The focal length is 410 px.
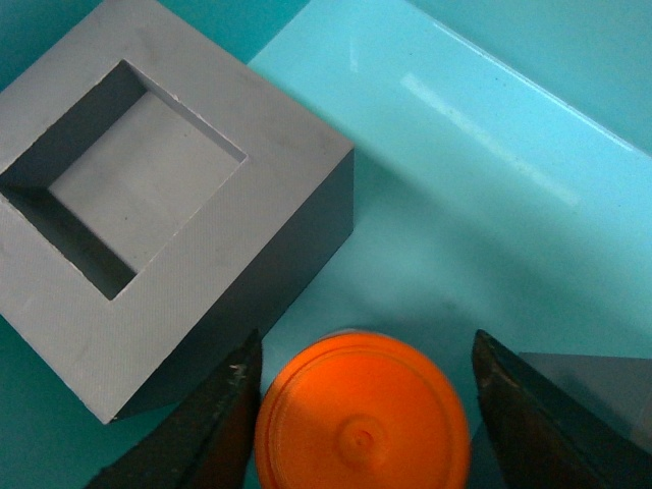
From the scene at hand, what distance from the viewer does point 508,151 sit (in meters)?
0.190

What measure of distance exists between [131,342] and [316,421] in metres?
0.048

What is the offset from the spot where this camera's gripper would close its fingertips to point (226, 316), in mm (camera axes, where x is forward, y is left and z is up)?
(11, 35, 4)

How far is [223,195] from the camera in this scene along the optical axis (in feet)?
0.346

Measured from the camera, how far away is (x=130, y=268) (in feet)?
0.377

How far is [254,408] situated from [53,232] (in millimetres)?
73

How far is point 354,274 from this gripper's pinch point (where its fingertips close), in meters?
0.081

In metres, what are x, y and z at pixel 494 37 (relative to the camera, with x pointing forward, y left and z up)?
(0.194, -0.081, 0.103)

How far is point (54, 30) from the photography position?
0.415 ft

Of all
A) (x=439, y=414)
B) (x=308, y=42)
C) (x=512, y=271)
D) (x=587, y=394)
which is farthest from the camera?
(x=308, y=42)

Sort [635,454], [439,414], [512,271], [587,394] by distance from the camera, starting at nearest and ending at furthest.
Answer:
[635,454] < [439,414] < [587,394] < [512,271]

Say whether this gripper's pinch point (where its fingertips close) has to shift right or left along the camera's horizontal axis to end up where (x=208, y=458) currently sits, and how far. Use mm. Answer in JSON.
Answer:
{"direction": "left", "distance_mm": 27}

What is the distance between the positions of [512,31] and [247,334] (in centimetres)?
17.9

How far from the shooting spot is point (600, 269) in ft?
0.572

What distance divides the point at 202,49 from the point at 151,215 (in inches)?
2.00

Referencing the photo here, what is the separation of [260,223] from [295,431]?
49mm

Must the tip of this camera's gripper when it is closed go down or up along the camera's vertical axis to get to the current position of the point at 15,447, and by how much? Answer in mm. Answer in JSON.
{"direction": "down", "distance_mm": 26}

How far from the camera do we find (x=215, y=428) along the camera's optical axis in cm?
6.7

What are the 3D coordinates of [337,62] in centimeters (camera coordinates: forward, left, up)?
(20.8, -0.6, 9.6)

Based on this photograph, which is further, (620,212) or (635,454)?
(620,212)

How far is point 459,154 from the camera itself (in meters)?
0.191

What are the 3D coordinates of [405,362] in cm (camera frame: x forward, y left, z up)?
(8.7, -1.7, -2.4)

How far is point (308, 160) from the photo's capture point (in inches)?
4.19

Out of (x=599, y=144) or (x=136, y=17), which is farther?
(x=599, y=144)

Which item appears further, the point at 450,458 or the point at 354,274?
the point at 354,274

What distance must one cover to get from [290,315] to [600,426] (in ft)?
0.413

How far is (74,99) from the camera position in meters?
0.115
